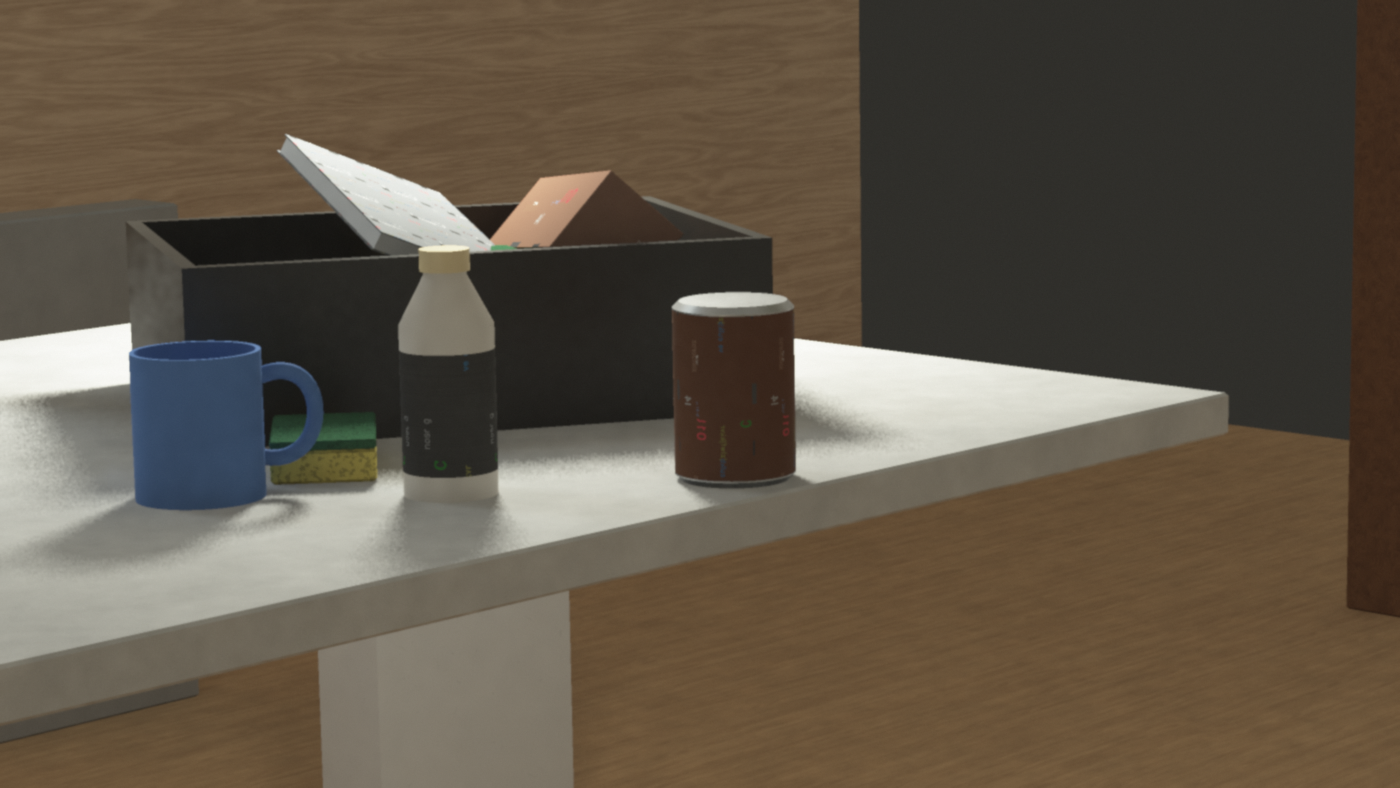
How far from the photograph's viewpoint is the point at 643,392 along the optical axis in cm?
211.8

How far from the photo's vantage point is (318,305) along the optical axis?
204.3 cm

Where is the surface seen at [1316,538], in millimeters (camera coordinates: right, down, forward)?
(1166, 273, 5925)

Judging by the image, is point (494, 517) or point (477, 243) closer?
point (494, 517)

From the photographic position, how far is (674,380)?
1.90 m

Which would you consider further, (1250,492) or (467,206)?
(1250,492)

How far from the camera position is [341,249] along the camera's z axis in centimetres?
233.6

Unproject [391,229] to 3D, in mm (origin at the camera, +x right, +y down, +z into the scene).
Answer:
(-207, -110, 2101)

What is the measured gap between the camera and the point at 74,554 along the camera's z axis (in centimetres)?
173.0

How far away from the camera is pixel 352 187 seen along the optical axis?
2172mm

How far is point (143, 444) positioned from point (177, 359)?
0.07 m

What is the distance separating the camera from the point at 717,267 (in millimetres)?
2119

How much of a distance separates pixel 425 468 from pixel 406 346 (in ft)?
0.24

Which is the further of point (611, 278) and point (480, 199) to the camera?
point (480, 199)

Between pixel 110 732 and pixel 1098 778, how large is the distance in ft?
4.87

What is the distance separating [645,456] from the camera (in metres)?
1.99

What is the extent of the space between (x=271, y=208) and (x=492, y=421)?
413.5 cm
